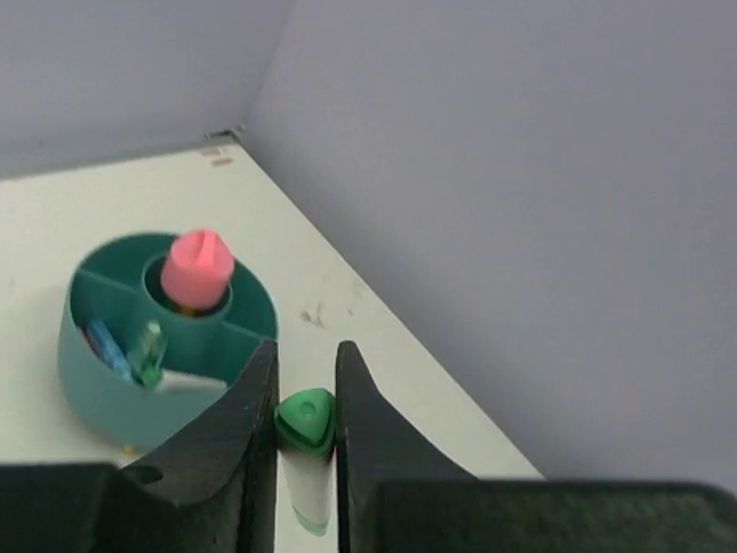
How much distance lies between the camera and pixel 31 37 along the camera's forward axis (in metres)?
0.522

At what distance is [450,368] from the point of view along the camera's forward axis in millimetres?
690

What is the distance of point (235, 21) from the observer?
2.223ft

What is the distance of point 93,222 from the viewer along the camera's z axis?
0.580 m

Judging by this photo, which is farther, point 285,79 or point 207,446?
point 285,79

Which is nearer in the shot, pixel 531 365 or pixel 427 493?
pixel 427 493

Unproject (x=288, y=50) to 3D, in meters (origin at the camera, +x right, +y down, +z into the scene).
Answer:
(-0.096, -0.269, 0.741)

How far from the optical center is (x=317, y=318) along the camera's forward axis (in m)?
0.627

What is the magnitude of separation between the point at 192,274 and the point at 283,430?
0.947 ft

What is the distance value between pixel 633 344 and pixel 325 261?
1.063ft

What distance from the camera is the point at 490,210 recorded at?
2.068 ft

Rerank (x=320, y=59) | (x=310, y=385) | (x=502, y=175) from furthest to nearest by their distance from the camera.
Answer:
1. (x=320, y=59)
2. (x=502, y=175)
3. (x=310, y=385)

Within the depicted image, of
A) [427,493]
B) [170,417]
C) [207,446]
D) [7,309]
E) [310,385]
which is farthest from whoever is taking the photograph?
[310,385]

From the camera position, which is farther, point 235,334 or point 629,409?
point 629,409

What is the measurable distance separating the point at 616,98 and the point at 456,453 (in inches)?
13.57

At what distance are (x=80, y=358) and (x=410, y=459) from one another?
364mm

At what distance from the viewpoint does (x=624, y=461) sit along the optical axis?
608 millimetres

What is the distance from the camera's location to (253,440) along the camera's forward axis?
0.296 feet

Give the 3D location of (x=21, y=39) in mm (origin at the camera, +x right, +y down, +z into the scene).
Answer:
(-296, -202, 516)

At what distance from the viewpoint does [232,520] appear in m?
0.067

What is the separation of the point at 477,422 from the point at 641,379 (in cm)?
15.9

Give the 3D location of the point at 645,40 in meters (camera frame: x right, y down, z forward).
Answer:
(0.222, -0.189, 0.509)

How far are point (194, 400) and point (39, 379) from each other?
14.1 centimetres
